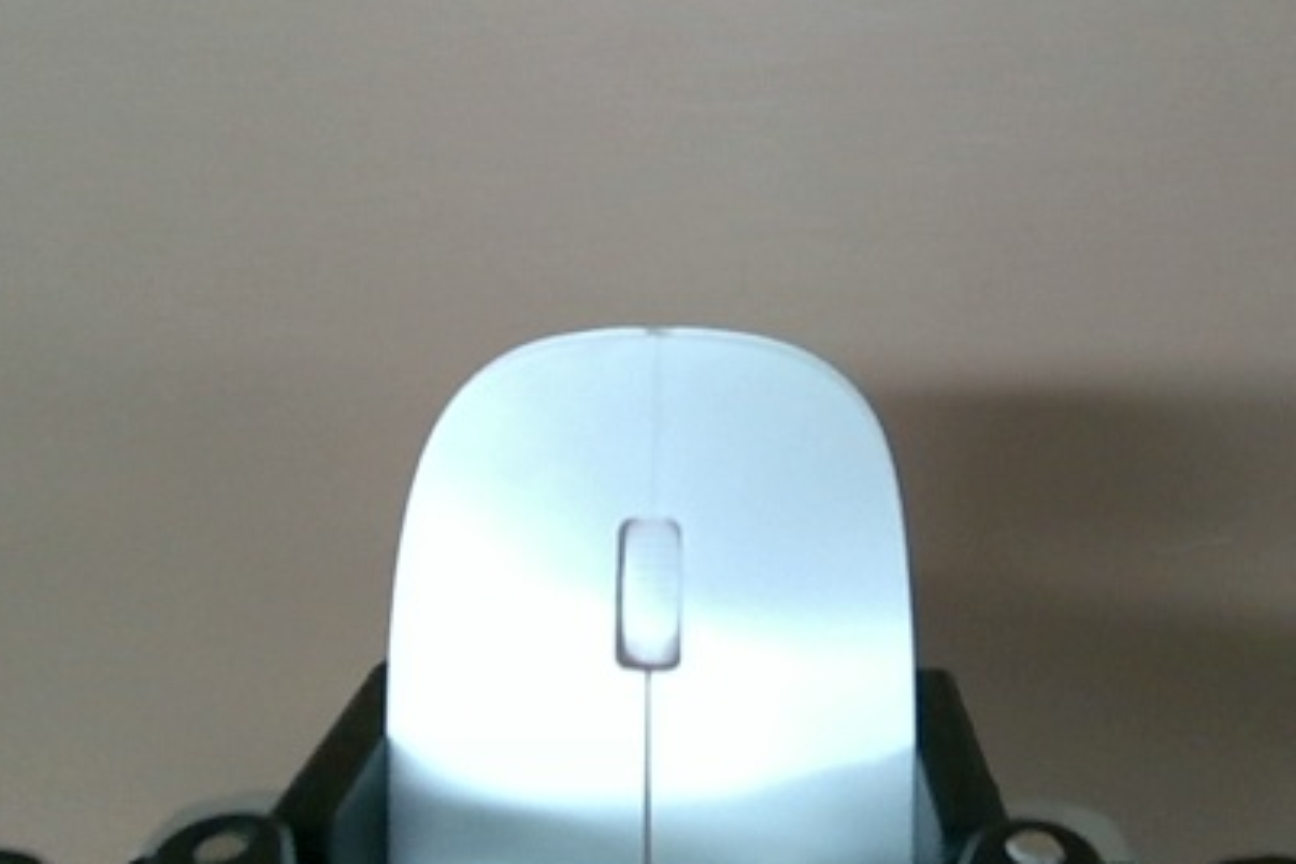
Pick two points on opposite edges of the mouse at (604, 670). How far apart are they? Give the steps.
Physical size ≈ 5.6 cm
Edge pixels: (391, 670), (913, 670)
Apparent size = 913 - 391 = 522 px
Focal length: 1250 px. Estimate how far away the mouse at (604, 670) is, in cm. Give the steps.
Distance from the camera = focal length · physical size / apparent size = 1250 · 5.6 / 522 = 13.4 cm
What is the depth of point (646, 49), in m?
0.28
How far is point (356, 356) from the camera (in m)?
0.30
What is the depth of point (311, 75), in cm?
29.6
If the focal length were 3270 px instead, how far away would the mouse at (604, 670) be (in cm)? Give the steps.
Distance from the camera = focal length · physical size / apparent size = 3270 · 5.6 / 522 = 35.1 cm
